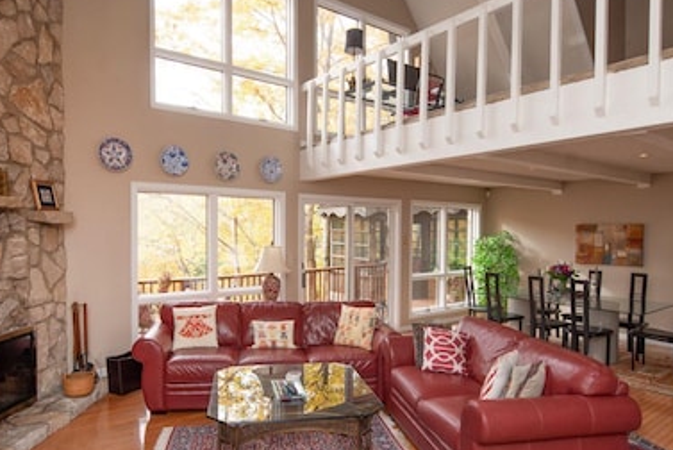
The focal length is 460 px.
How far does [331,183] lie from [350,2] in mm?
2691

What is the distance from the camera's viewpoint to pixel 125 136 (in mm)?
4756

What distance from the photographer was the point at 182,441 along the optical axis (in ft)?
10.8

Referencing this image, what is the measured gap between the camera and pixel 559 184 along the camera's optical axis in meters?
7.55

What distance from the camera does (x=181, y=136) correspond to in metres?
5.16

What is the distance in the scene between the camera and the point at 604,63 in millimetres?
3149

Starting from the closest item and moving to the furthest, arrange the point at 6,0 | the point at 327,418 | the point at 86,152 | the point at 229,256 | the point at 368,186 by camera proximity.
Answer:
1. the point at 327,418
2. the point at 6,0
3. the point at 86,152
4. the point at 229,256
5. the point at 368,186

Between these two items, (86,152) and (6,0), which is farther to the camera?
(86,152)

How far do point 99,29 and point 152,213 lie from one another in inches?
75.3

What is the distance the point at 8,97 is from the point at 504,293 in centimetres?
672

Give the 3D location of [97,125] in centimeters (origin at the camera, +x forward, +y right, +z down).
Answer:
(456, -241, -99)

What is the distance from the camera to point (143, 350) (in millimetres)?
3774

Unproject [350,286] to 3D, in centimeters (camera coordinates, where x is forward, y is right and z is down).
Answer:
(684, 20, 92)

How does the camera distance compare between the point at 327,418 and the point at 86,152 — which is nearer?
the point at 327,418

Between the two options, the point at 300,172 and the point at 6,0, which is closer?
the point at 6,0

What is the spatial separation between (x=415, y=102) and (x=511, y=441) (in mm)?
4798

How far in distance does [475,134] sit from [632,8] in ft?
15.9

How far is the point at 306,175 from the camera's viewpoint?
20.1 feet

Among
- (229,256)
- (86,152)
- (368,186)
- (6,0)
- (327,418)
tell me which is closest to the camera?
(327,418)

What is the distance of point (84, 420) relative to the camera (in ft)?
12.1

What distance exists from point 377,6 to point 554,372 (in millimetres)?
6077

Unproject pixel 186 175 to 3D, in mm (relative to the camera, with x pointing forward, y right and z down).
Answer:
(5178, -1706, -551)

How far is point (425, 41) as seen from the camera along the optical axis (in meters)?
4.36
